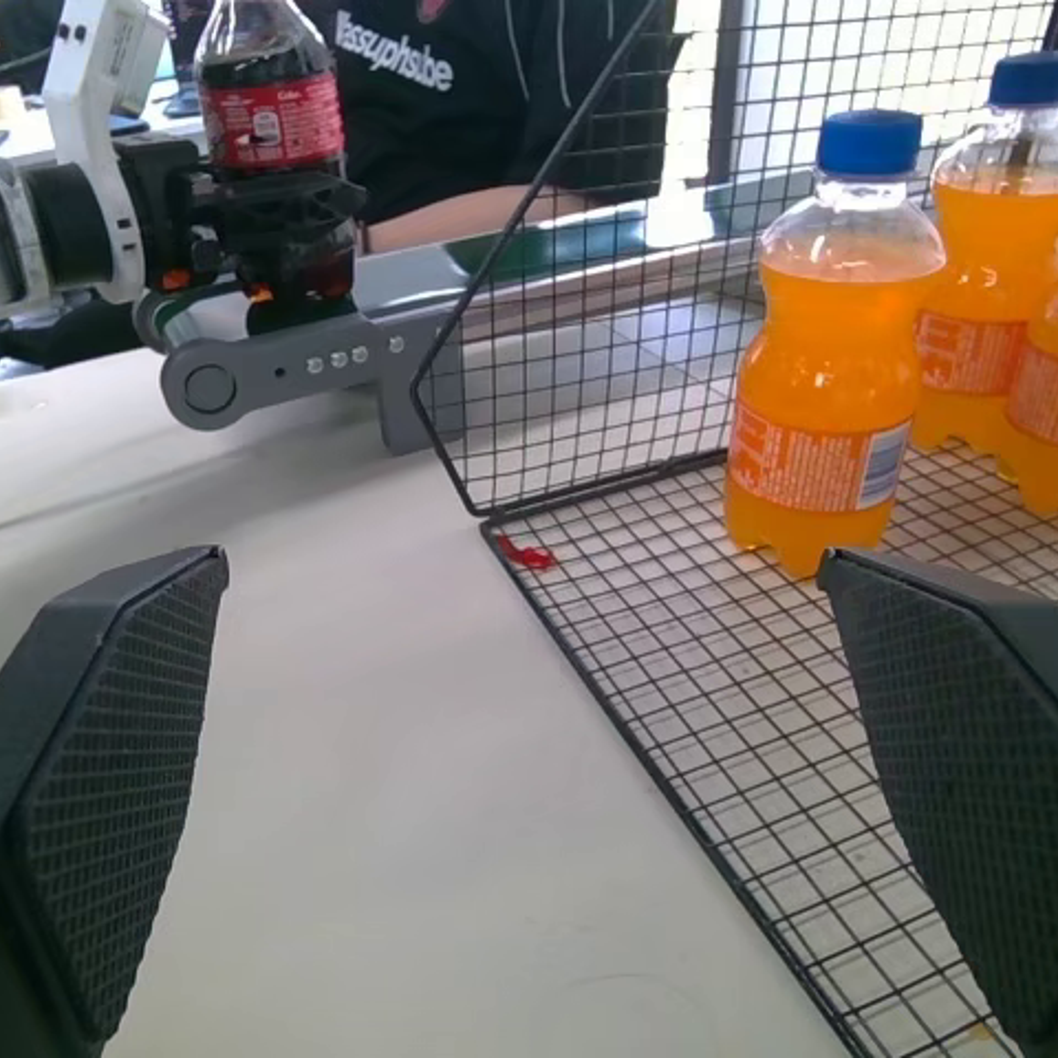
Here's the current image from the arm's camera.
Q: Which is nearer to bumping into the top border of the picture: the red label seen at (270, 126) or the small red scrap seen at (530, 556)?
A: the red label
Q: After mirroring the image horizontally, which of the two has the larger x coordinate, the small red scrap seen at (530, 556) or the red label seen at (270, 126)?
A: the red label
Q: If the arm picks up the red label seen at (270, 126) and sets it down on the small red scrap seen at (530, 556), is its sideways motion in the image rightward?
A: yes
